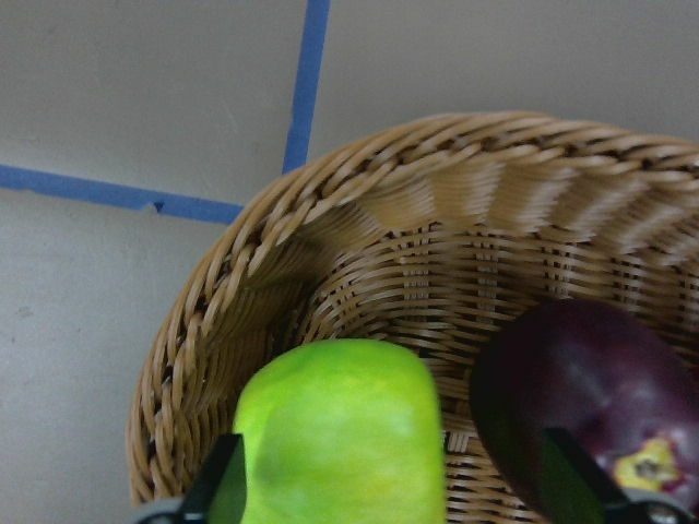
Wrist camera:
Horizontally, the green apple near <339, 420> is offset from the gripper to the left.
